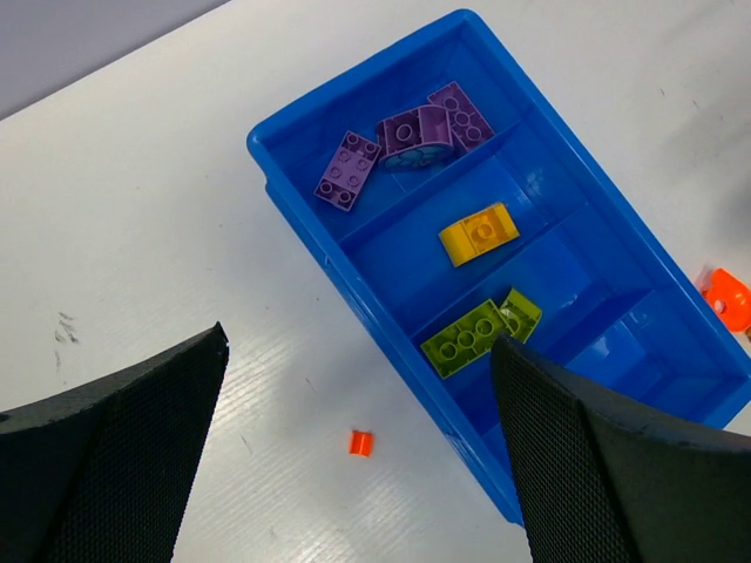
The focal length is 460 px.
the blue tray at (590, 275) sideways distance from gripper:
Right by 19.1 cm
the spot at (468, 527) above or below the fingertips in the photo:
Below
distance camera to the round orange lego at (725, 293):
40.3 cm
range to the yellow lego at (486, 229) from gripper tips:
25.7 cm
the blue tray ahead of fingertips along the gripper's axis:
17.9 cm
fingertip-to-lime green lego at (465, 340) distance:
21.2 cm
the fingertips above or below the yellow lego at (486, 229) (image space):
Below
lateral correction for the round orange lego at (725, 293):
Right by 31.6 cm
